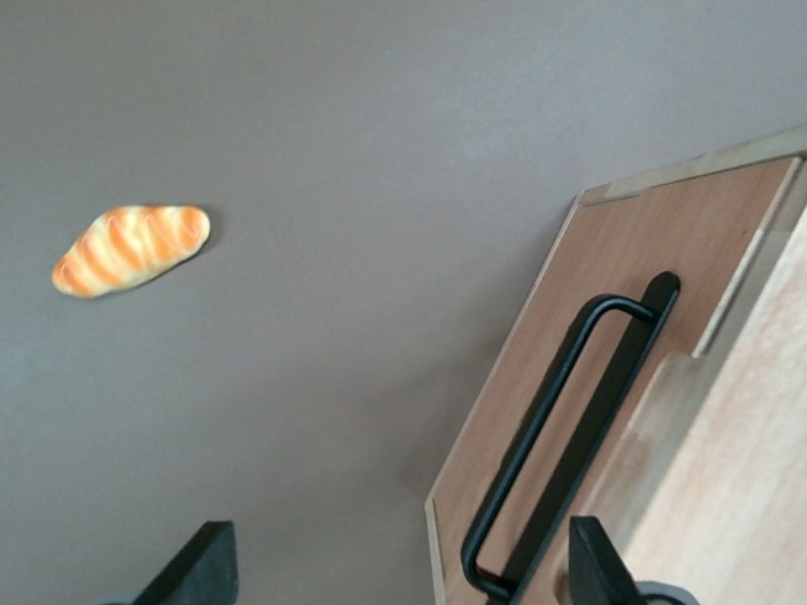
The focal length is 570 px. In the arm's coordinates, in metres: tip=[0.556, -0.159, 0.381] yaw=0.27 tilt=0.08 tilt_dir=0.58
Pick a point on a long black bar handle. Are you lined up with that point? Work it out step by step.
Long black bar handle: pixel (531, 432)
Going straight down, the gripper lands at: (393, 321)
Error right in the picture ≈ 0.065 m
Error up in the picture ≈ -0.017 m
Picture right, in the arm's axes = (cos(yaw), sin(yaw)) = (cos(0.27), sin(0.27)) = (0.964, 0.267)
Picture up, in the arm's axes = (-sin(yaw), cos(yaw)) = (-0.267, 0.964)
Move = error right × picture right + error up × picture up = 0.065 × (0.964, 0.267) + (-0.017) × (-0.267, 0.964) = (0.067, 0.001) m
Target = tip + move = (0.556, -0.159) + (0.067, 0.001) = (0.623, -0.158) m
Distance to move = √(0.067² + 0.001²) = 0.067 m
Lined up (within 0.02 m)? 0.067 ≥ 0.02, so no
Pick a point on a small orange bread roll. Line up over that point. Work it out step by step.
Small orange bread roll: pixel (132, 247)
Going straight down, the gripper lands at: (393, 321)
Error right in the picture ≈ -0.215 m
Error up in the picture ≈ 0.071 m
Picture right, in the arm's axes = (cos(yaw), sin(yaw)) = (cos(0.27), sin(0.27)) = (0.964, 0.267)
Picture up, in the arm's axes = (-sin(yaw), cos(yaw)) = (-0.267, 0.964)
Move = error right × picture right + error up × picture up = -0.215 × (0.964, 0.267) + 0.071 × (-0.267, 0.964) = (-0.226, 0.011) m
Target = tip + move = (0.556, -0.159) + (-0.226, 0.011) = (0.330, -0.148) m
Distance to move = √((-0.226)² + 0.011²) = 0.226 m
Already lined up (within 0.02 m)? 0.226 ≥ 0.02, so no
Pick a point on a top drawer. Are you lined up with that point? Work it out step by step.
Top drawer: pixel (699, 225)
Going straight down, the gripper lands at: (393, 321)
Error right in the picture ≈ 0.150 m
Error up in the picture ≈ 0.081 m
Picture right, in the arm's axes = (cos(yaw), sin(yaw)) = (cos(0.27), sin(0.27)) = (0.964, 0.267)
Picture up, in the arm's axes = (-sin(yaw), cos(yaw)) = (-0.267, 0.964)
Move = error right × picture right + error up × picture up = 0.150 × (0.964, 0.267) + 0.081 × (-0.267, 0.964) = (0.123, 0.118) m
Target = tip + move = (0.556, -0.159) + (0.123, 0.118) = (0.679, -0.041) m
Distance to move = √(0.123² + 0.118²) = 0.170 m
Lined up (within 0.02 m)? 0.170 ≥ 0.02, so no
